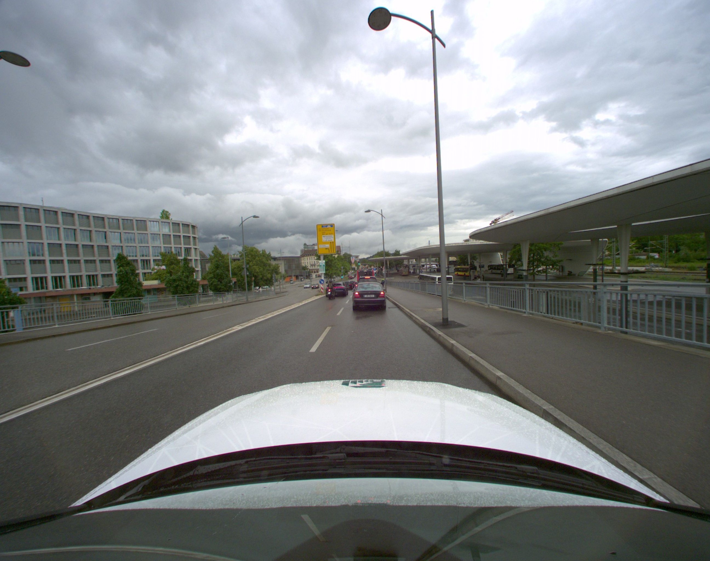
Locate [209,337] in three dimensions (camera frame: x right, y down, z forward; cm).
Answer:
(-433, 165, 764)

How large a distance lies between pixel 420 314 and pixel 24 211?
8687 centimetres

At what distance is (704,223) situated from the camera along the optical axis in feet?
63.6

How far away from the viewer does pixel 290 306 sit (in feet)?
56.9

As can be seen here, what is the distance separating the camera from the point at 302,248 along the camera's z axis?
32.7 metres

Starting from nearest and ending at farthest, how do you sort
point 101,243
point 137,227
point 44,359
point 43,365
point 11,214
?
point 43,365
point 44,359
point 11,214
point 101,243
point 137,227

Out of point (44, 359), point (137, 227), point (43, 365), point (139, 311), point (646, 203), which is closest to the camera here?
point (43, 365)

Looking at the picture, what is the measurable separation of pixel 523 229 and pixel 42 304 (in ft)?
85.6

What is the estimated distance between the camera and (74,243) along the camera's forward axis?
62.3 meters

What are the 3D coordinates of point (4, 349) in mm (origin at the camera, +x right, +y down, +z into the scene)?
(-10122, 1982, 7562)

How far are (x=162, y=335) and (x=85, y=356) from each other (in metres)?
2.55

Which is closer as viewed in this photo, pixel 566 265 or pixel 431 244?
pixel 431 244

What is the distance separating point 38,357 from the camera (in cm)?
613

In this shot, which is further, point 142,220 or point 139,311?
point 142,220

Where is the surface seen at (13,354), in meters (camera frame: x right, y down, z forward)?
(-8.61, 1.86, 6.59)

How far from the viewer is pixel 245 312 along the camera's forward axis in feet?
47.0

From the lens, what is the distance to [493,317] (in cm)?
783

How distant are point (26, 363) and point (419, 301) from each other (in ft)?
44.9

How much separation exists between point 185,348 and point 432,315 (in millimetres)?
7368

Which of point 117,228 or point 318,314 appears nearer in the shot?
point 318,314

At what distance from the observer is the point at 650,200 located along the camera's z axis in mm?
10256

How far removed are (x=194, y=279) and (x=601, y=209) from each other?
26452 mm

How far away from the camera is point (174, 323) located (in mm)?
11935
